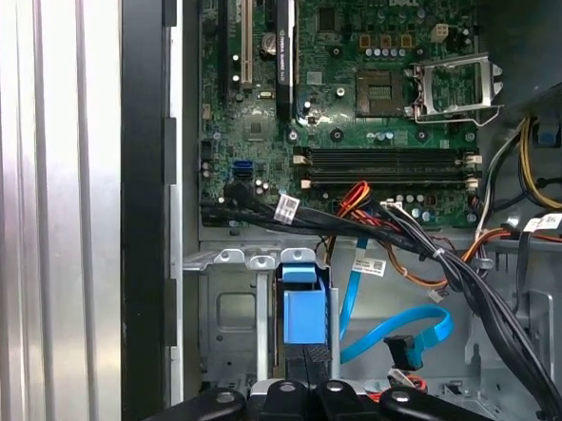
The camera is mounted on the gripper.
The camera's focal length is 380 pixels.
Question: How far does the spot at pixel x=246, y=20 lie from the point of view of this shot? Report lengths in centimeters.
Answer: 32.8 centimeters or so.

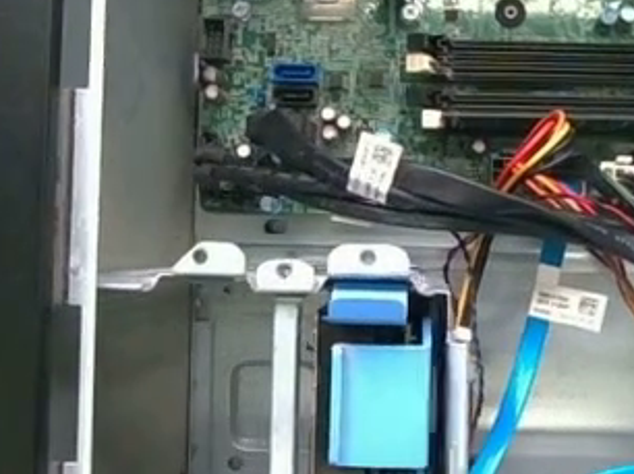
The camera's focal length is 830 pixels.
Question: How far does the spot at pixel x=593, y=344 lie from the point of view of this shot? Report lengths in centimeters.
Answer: 32.2 centimeters or so.

